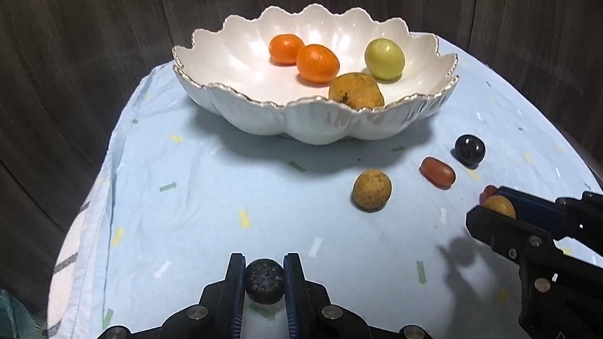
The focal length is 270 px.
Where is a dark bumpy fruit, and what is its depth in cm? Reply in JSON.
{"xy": [264, 281], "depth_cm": 11.4}
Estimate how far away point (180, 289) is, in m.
0.147
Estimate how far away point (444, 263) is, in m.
0.135
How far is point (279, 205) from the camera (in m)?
0.182
